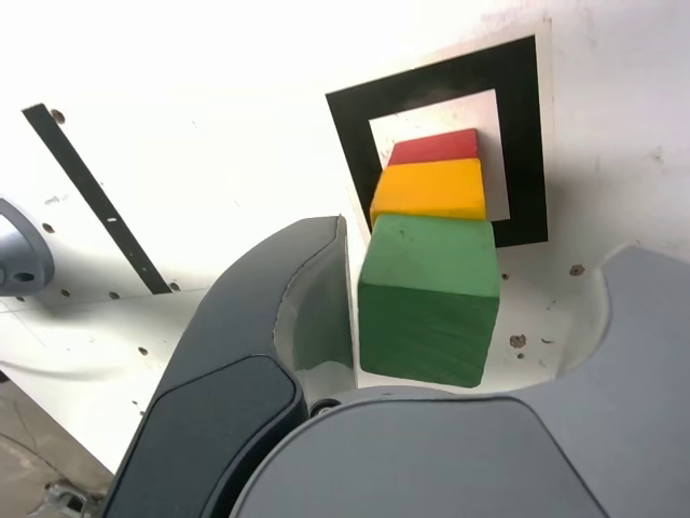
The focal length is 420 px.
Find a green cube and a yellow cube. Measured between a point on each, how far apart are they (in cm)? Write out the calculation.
Green cube: pixel (429, 285), depth ≈ 11.7 cm
Yellow cube: pixel (439, 189), depth ≈ 15.8 cm
Difference in the image plane ≈ 3.6 cm
Depth difference = 15.8 - 11.7 = 4.1 cm
Straight-line distance = √(difference in the image plane² + depth difference²) = √(3.6² + 4.1²) = 5.5 cm
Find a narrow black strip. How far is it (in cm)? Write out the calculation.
Position in the image: (37, 113)
Edge pixels: (31, 107), (163, 292)
Size in the image = √((163 - 31)² + (292 - 107)²) = 227 px
True size ≈ 14.9 cm
Distance from the camera = focal length · true size / size in the image = 420 · 14.9 / 227 = 27.6 cm
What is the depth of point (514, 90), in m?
0.192
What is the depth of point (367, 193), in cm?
24.0
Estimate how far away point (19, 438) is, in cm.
241.3
